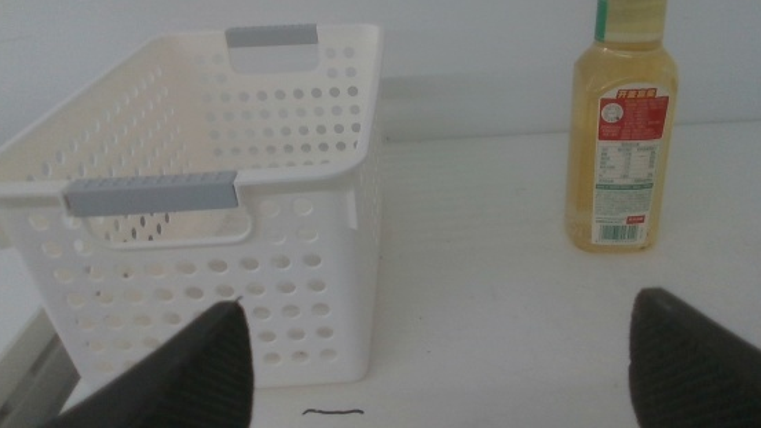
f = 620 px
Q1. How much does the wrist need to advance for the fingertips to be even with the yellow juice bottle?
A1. 269 mm

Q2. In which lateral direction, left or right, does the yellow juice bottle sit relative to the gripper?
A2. right

